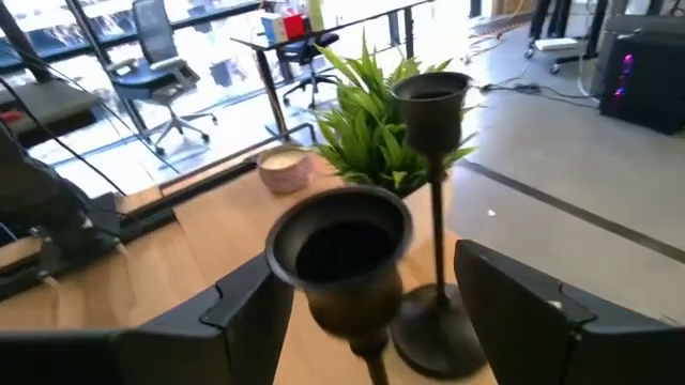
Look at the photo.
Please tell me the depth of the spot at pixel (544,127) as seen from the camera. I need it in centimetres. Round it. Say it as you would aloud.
two hundred fifty centimetres
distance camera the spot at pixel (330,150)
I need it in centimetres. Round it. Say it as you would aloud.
twenty-seven centimetres
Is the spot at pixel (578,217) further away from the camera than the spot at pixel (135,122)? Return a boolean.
false
